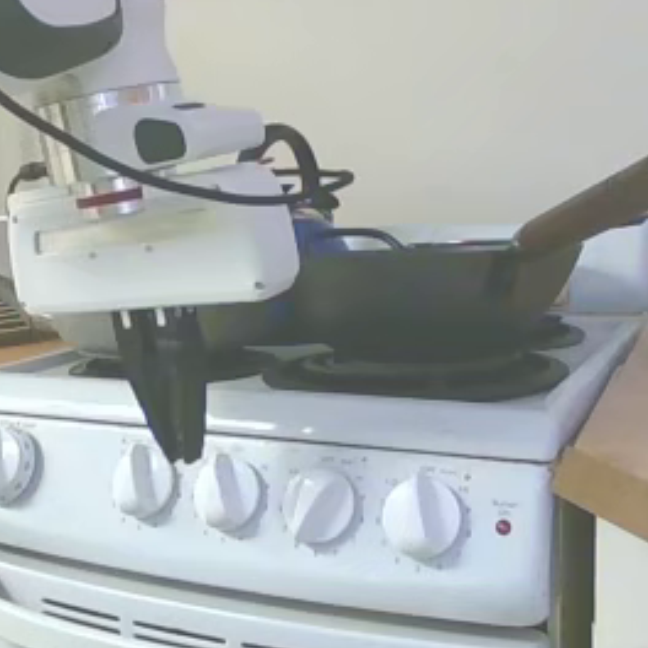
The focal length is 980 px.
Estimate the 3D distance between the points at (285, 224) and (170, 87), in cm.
10.2
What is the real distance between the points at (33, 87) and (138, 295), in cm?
14.2
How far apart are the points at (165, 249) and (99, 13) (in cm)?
13.4
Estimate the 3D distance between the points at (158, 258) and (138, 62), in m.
0.11
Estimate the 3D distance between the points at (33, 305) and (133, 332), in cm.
7.9
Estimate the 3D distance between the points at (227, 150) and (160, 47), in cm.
8.1
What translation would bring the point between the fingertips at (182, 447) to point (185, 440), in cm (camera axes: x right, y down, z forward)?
0.2, -0.6, -1.3
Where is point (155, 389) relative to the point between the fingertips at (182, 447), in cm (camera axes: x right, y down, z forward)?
-1.5, -3.8, -1.4
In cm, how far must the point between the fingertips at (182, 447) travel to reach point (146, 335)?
7.6
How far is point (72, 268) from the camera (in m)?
0.59
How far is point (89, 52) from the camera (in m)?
0.49
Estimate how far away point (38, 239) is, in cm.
60.9
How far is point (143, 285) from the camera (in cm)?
56.5
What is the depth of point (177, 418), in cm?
58.6
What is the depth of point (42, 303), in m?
0.62
